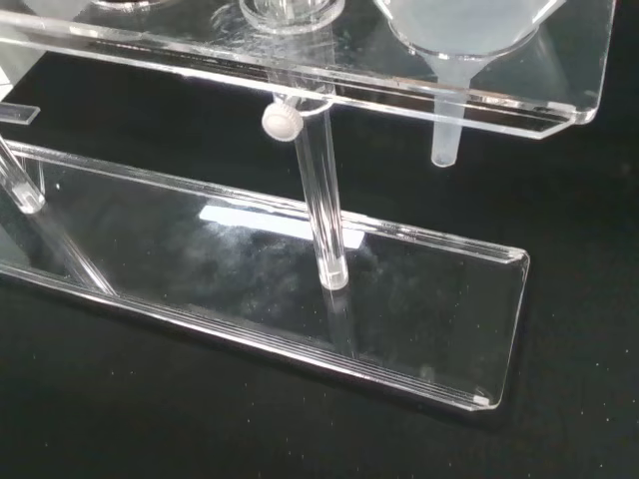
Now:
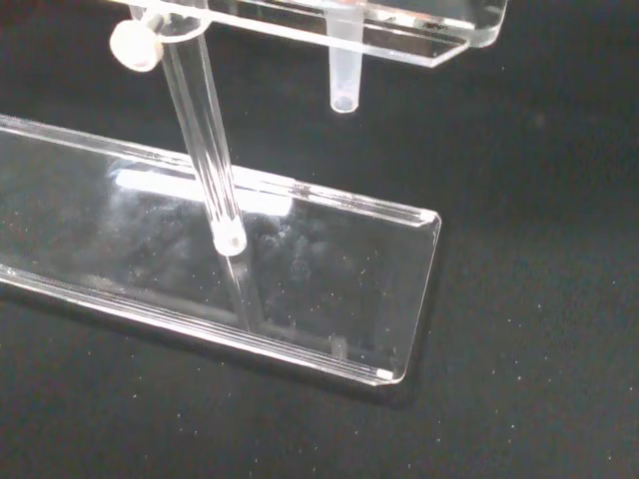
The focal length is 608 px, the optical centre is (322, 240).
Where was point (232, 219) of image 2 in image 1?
[337, 257]
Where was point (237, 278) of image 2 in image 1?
[337, 310]
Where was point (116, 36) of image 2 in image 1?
[265, 115]
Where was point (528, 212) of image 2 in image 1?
[614, 248]
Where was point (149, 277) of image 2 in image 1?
[263, 309]
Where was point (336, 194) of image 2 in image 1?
[427, 233]
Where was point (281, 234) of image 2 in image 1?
[379, 270]
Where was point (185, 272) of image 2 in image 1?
[294, 304]
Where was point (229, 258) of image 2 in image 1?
[332, 292]
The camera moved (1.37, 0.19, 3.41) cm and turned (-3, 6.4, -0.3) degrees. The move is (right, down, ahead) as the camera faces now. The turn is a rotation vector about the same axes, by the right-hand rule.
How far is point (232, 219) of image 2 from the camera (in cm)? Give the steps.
In image 1: (337, 257)
Lens distortion: small
Without the rotation = (337, 257) rotated by (3, -6.4, 0.3) degrees = (269, 225)
Shift in x = 269 − 232 = 37 px
Pixels from centre = 269 − 322 = -53 px
Depth = (focal length × move right − pixels from centre × move ahead) / shift = (608 × 1.37 − (-53) × 3.41) / 37 = (832.96 − (-180.73)) / 37 = 1013.69 / 37 = 27.4 cm
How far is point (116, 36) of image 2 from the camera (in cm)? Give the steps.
In image 1: (265, 115)
Lens distortion: small
Without the rotation = (265, 115) rotated by (3, -6.4, 0.3) degrees = (195, 78)
Shift in x = 195 − 116 = 79 px
Pixels from centre = 195 − 322 = -127 px
Depth = (focal length × move right − pixels from centre × move ahead) / shift = (608 × 1.37 − (-127) × 3.41) / 79 = (832.96 − (-433.07)) / 79 = 1266.03 / 79 = 16.0 cm
